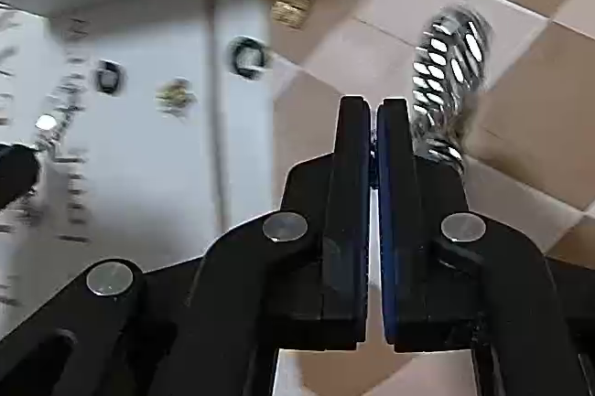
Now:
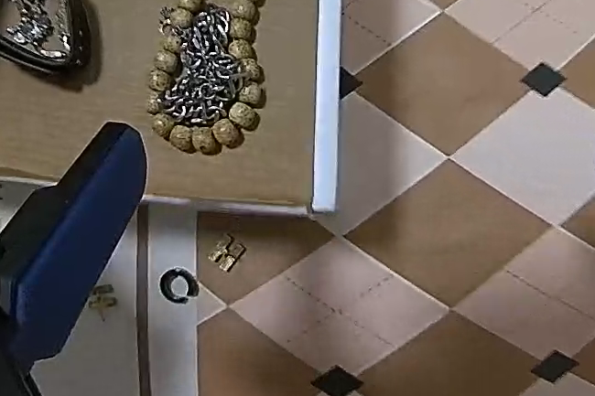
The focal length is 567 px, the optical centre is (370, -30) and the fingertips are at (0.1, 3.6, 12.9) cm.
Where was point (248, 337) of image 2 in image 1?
[325, 99]
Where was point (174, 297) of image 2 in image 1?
[244, 71]
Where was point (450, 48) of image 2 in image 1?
out of view
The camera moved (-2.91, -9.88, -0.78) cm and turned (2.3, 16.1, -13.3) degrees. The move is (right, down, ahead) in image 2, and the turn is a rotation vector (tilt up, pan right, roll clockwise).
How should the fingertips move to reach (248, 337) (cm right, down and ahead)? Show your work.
In image 1: (325, 99)
Lens distortion: too large to triangulate
Estimated depth ≈ 17.7 cm
Right of the camera ≈ -4.6 cm
Down from the camera ≈ 13.8 cm
Offset = (right, down, depth) - fingertips = (-4.6, 13.8, 17.7) - (0.1, 3.6, 12.9) = (-4.7, 10.2, 4.8) cm
Would the fingertips close on that exact spot? no
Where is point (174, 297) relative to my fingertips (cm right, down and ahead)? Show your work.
In image 1: (244, 71)
Lens distortion: too large to triangulate
Estimated depth ≈ 18.1 cm
Right of the camera ≈ -7.5 cm
Down from the camera ≈ 12.5 cm
Offset = (right, down, depth) - fingertips = (-7.5, 12.5, 18.1) - (0.1, 3.6, 12.9) = (-7.6, 8.9, 5.2) cm
Would the fingertips close on that exact spot? no
